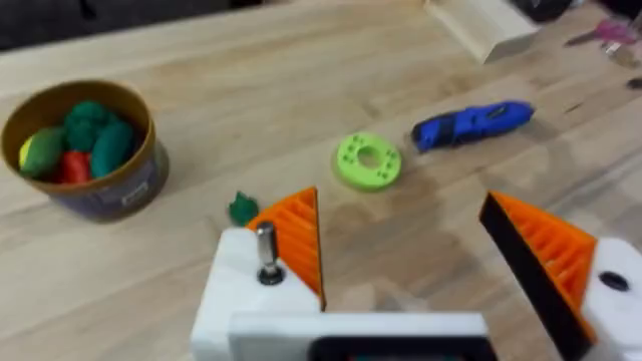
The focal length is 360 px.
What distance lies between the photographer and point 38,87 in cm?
51.9

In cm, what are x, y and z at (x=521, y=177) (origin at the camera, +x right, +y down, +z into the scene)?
(30.6, -1.0, 55.0)

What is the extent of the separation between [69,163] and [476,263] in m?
0.49

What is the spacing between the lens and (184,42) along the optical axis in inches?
23.88

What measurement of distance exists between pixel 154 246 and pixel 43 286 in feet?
0.37

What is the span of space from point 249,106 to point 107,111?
0.19m

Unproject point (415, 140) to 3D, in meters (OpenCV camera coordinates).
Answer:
(0.146, -0.065, 0.545)

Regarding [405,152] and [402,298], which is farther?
[405,152]

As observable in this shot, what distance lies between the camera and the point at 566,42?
2.490 feet

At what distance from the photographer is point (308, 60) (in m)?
0.62

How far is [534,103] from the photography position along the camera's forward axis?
2.109ft

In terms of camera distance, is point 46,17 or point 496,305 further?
point 46,17

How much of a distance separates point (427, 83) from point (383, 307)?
39.8cm

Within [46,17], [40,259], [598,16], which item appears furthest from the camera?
[46,17]

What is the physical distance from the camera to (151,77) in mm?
557

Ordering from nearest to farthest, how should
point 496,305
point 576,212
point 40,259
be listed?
point 40,259 → point 496,305 → point 576,212

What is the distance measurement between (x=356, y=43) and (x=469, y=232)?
0.39 meters

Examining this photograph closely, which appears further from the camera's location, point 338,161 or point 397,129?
point 397,129

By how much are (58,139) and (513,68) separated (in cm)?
72.9

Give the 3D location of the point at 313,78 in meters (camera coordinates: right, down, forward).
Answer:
(-0.008, -0.174, 0.602)

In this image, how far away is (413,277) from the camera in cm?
44.5

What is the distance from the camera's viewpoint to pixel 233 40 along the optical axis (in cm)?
62.6

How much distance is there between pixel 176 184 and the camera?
18.42 inches
